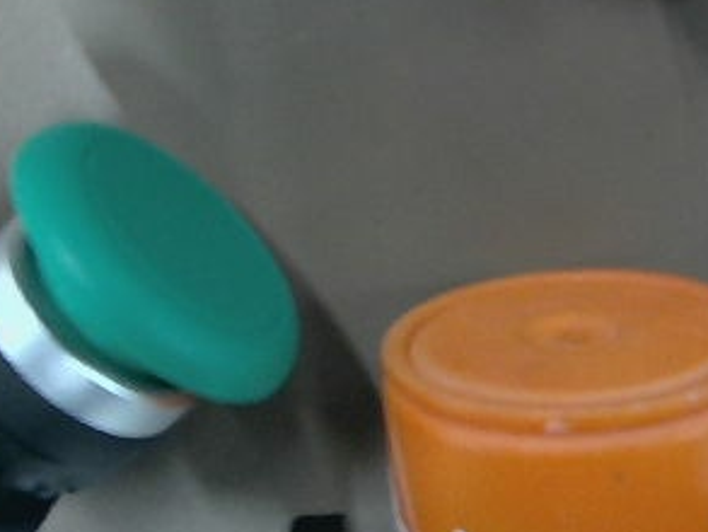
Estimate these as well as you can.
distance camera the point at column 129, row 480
About 16.9 centimetres
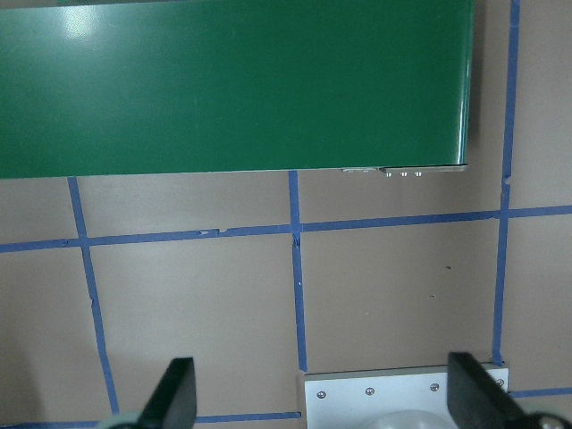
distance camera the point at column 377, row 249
About 48.4 centimetres
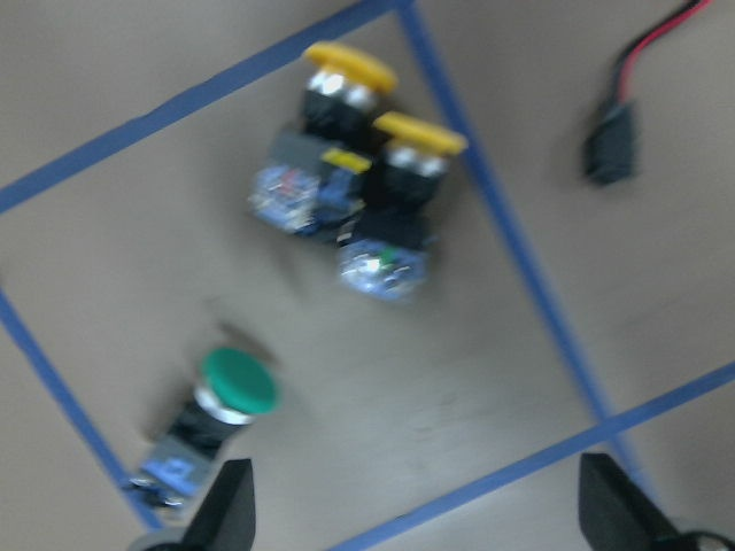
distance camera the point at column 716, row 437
About 28.7 centimetres
